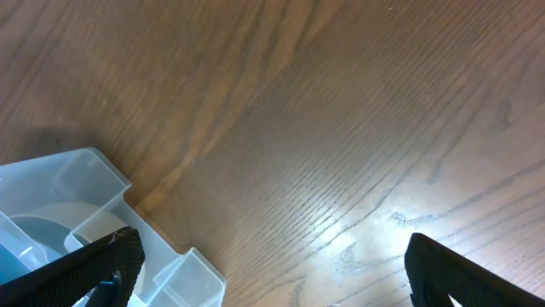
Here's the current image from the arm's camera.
Does the TCP fall short of the container located at <65, 207> after 0.09 m along its heading? (yes/no) yes
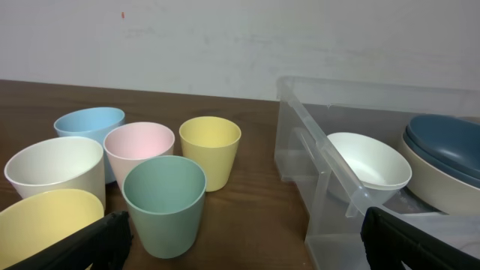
Does the TCP fall short of the green cup located at <163, 186> after 0.3 m along its heading? (yes/no) no
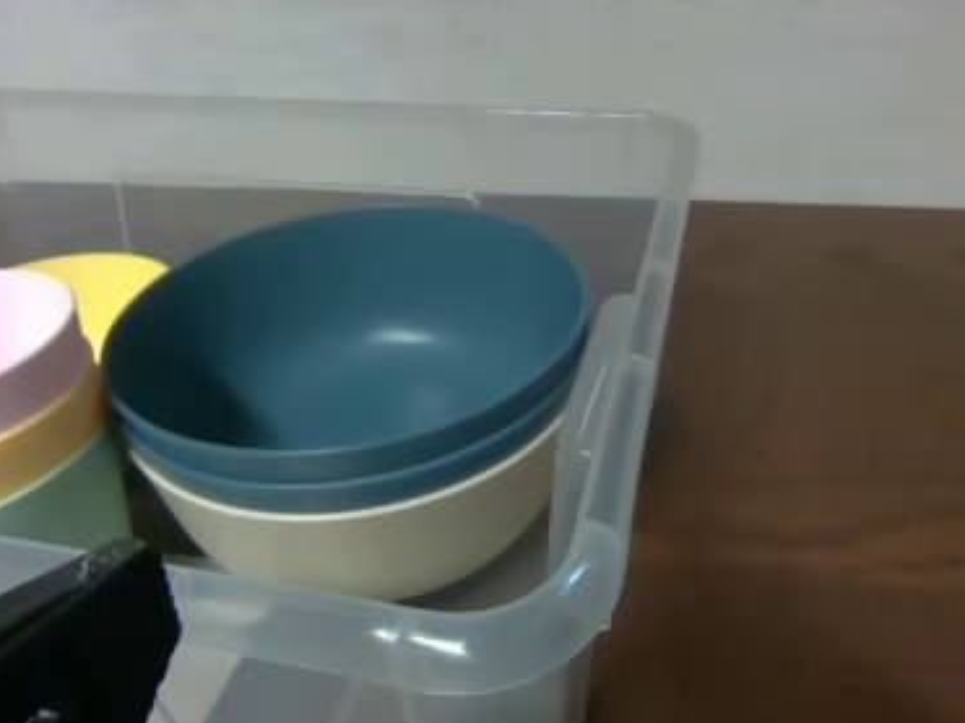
Does the TCP fall short of the light blue cup located at <68, 511> after 0.2 m along its heading? (yes/no) no
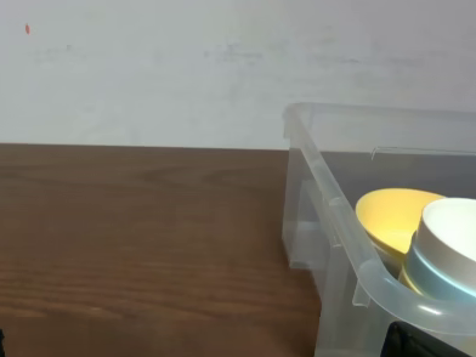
Does the TCP fall short of the yellow bowl located at <390, 207> after 0.4 m along its heading? (yes/no) no
